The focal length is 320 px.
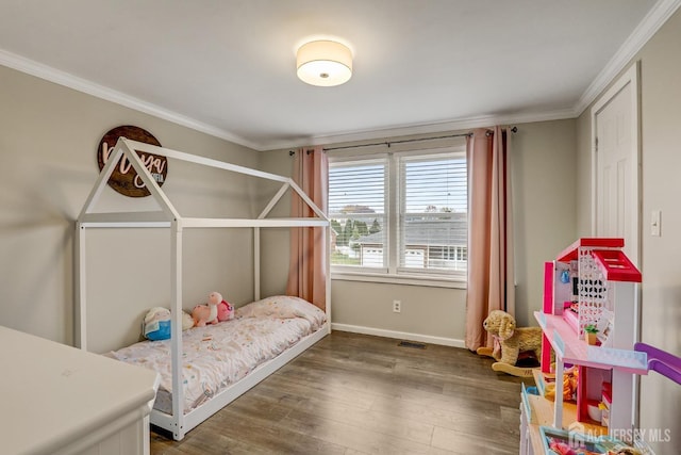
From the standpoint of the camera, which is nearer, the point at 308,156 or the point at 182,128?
the point at 182,128

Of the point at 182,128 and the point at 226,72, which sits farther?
the point at 182,128

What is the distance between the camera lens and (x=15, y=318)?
2053mm

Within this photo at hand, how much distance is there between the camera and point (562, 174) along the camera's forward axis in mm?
2938

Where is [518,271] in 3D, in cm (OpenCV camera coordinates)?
(173, 42, 307)

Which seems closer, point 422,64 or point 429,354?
point 422,64

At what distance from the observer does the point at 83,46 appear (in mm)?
1892

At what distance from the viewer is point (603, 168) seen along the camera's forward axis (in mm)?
2336

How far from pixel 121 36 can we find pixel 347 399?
2.72m

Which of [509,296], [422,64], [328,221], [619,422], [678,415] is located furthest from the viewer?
[328,221]

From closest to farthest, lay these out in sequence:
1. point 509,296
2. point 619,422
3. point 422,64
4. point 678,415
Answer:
point 619,422 < point 678,415 < point 422,64 < point 509,296

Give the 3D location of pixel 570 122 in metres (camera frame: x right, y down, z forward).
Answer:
(2.11, -0.96, 2.90)

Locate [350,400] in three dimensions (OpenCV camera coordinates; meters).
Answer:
(0.07, 1.26, 2.31)

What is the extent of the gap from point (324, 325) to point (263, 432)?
5.64 feet

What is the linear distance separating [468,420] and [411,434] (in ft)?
1.41

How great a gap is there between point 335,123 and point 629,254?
2.61 meters

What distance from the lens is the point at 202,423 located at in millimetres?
2057

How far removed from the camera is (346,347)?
10.8ft

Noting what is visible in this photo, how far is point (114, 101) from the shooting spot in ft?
8.40

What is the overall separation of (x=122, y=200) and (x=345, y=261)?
7.66 ft

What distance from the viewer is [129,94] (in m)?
2.57

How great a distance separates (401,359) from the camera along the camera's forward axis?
3.00 metres

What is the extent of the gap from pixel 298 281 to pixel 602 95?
3.35 metres
